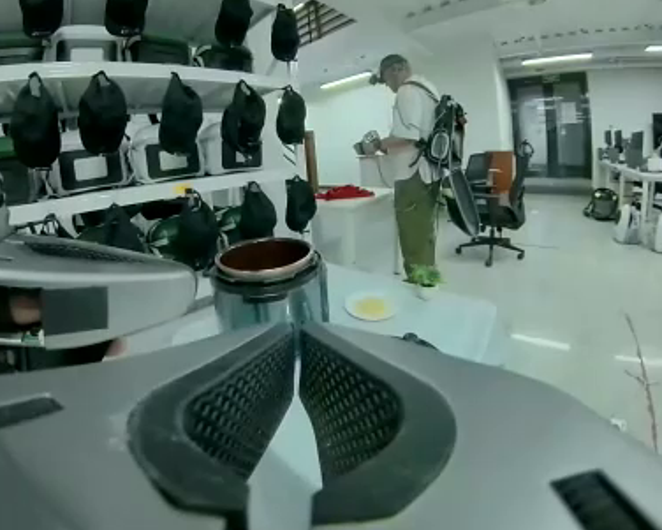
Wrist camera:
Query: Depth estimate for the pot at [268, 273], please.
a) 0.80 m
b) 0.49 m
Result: b
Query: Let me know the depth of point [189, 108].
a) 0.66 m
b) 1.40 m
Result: a
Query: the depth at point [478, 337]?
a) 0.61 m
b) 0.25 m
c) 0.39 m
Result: a
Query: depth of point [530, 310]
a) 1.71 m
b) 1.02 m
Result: a
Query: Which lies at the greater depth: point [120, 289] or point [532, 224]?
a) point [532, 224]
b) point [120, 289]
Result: a
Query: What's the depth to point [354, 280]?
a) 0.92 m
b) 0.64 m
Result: a
